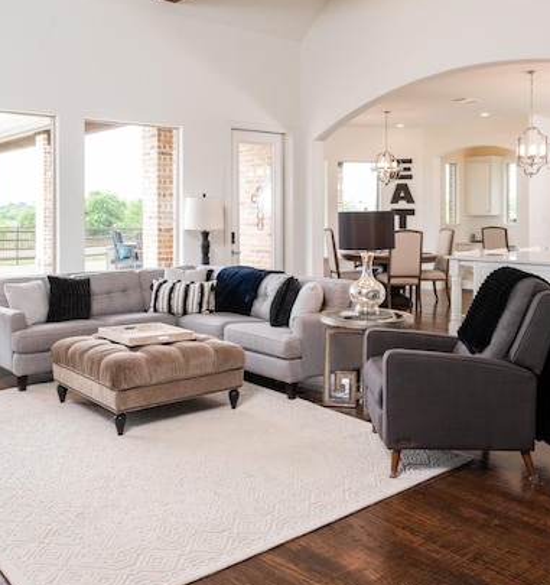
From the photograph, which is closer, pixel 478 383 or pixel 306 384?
pixel 478 383

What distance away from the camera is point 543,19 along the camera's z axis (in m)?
5.92

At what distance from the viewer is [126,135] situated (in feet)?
23.3

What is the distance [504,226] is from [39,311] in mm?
9386

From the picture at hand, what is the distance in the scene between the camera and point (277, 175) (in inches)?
330

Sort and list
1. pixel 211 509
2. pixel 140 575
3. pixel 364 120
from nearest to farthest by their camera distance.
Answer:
pixel 140 575, pixel 211 509, pixel 364 120

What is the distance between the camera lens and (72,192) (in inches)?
260

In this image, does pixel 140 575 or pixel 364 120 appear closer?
pixel 140 575

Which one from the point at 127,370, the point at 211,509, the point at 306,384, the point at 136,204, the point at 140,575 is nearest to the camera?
the point at 140,575

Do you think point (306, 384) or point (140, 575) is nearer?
point (140, 575)

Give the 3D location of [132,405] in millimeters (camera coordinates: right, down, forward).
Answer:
(-833, 656, 4075)

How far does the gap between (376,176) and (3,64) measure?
759 cm

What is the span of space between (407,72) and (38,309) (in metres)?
4.17

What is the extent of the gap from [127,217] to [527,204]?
6.92m

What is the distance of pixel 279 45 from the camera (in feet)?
27.0

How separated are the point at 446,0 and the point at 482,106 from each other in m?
4.20

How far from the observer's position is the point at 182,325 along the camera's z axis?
5870 millimetres

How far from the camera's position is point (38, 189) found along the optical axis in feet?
21.5

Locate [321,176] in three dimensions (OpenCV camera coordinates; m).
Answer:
(0.54, -1.37, 8.54)

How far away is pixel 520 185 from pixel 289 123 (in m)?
4.91

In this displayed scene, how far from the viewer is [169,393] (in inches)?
167

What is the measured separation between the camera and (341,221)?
15.3ft

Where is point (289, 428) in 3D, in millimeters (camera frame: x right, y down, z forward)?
(84, 808, 4198)
